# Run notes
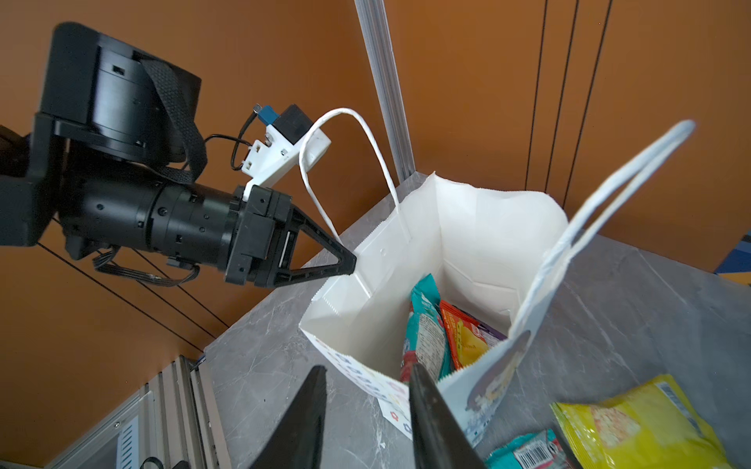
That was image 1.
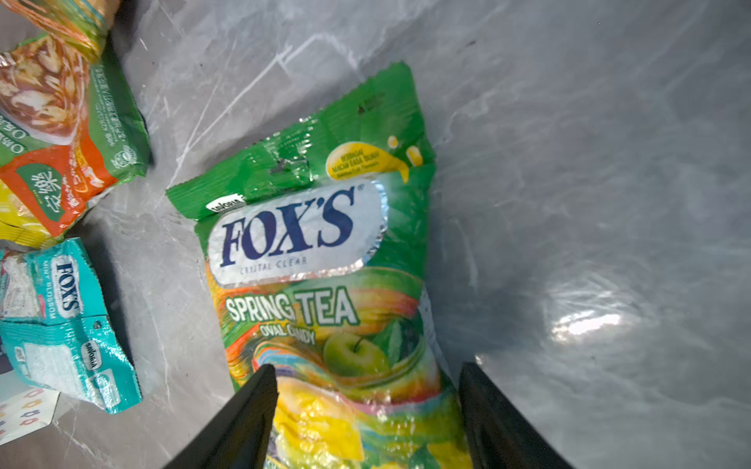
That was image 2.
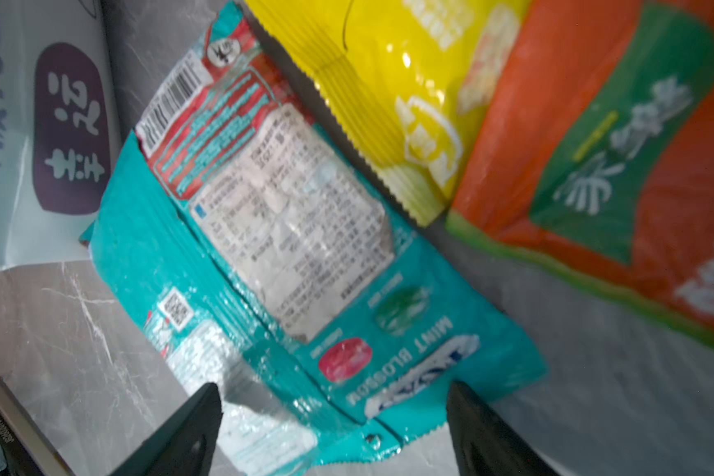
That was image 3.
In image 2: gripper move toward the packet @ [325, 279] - 1.3cm left, 3.2cm up and 1.1cm forward
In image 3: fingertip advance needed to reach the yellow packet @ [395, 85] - 2.1cm
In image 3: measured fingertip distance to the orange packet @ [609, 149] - 9.9cm
